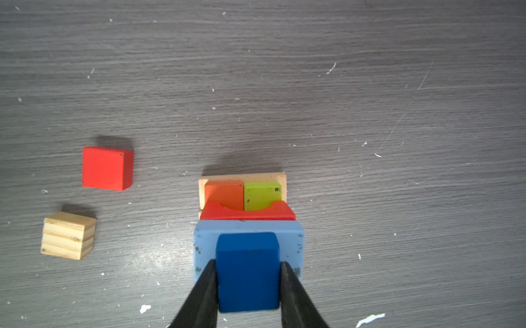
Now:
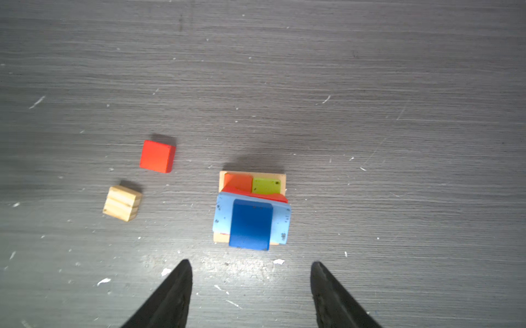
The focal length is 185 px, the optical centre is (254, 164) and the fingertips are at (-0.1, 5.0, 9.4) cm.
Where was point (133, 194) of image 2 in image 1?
[80, 223]
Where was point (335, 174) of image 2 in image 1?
[345, 165]
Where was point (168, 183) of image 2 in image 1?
[131, 201]
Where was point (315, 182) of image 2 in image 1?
[322, 178]
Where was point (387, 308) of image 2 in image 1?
[404, 306]
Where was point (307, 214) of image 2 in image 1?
[313, 218]
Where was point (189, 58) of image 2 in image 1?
[134, 18]
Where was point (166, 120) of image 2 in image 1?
[113, 114]
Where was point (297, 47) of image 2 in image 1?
out of view
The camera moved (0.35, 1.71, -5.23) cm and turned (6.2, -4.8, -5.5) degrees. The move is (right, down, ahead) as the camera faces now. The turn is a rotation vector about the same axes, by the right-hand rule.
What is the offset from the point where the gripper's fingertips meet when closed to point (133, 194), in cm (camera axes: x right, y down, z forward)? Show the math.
Same point in image 1: (80, 223)
Lens distortion: small
Corrected for the turn = (80, 223) rotated by (-6.2, 4.8, 5.5) degrees = (96, 225)
Parallax in x = 96 - 133 = -37 px
Pixels from centre = 96 - 254 = -158 px
Depth = (focal length · move right - pixels from centre · move ahead) / parallax = (185 · 0.35 - (-158) · (-5.23)) / (-37) = (64.75 - 826.34) / (-37) = -761.59 / (-37) = 20.6 cm
Right of the camera = (x - centre x) · depth / focal length = (133 - 254) · 20.6 / 185 = -13.5 cm
Down from the camera = (y - centre y) · depth / focal length = (194 - 164) · 20.6 / 185 = 3.3 cm
From the fingertips = (right, down, depth) - fingertips = (-13.5, 3.3, 20.6) - (-0.1, 5.0, 9.4) = (-13.4, -1.7, 11.2) cm
Is that point where the fingertips would close? no
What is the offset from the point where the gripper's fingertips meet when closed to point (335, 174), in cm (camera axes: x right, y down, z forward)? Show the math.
Same point in image 1: (345, 165)
Lens distortion: small
Corrected for the turn = (345, 165) rotated by (-6.2, 4.8, 5.5) degrees = (365, 196)
Parallax in x = 365 - 335 = 30 px
Pixels from centre = 365 - 254 = 111 px
Depth = (focal length · move right - pixels from centre · move ahead) / parallax = (185 · 0.35 - 111 · (-5.23)) / 30 = (64.75 - (-580.53)) / 30 = 645.28 / 30 = 21.5 cm
Right of the camera = (x - centre x) · depth / focal length = (335 - 254) · 21.5 / 185 = 9.4 cm
Down from the camera = (y - centre y) · depth / focal length = (174 - 164) · 21.5 / 185 = 1.2 cm
From the fingertips = (right, down, depth) - fingertips = (9.4, 1.2, 21.5) - (-0.1, 5.0, 9.4) = (9.5, -3.8, 12.1) cm
Is that point where the fingertips would close? no
